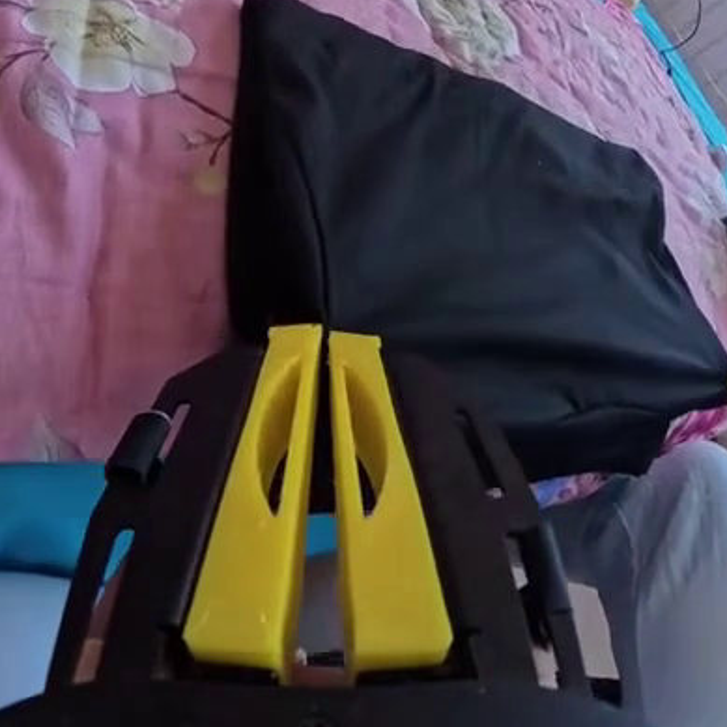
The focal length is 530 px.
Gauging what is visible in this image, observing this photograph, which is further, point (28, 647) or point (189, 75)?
point (189, 75)

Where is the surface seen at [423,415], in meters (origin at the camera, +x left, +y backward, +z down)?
(-0.011, -0.097, 0.010)

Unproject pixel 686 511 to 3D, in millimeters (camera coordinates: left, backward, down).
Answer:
(-345, -493, 161)

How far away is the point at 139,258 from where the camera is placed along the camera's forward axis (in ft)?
0.75

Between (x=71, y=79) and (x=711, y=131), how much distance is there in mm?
1335

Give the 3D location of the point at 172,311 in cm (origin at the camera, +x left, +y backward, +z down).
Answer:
(8.8, -23.3, -2.4)

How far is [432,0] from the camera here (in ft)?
1.61

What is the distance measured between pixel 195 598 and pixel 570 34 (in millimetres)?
872

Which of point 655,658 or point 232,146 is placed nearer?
point 232,146

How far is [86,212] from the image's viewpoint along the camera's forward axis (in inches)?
8.49

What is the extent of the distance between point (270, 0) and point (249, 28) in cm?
2.9

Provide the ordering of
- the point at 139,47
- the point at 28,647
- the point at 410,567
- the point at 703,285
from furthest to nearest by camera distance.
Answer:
the point at 703,285, the point at 139,47, the point at 28,647, the point at 410,567

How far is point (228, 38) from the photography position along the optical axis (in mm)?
293

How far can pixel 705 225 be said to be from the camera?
2.341 feet

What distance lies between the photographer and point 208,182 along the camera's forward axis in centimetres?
25.6

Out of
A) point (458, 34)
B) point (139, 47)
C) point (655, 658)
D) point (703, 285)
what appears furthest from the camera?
point (703, 285)

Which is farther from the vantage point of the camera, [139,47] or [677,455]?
[677,455]

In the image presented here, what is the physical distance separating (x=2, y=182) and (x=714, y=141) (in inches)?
53.12

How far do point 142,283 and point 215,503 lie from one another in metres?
0.18

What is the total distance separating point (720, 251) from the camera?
715 mm

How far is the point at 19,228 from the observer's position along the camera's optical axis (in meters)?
0.20

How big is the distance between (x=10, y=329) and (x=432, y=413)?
0.18 m

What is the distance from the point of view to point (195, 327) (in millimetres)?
237
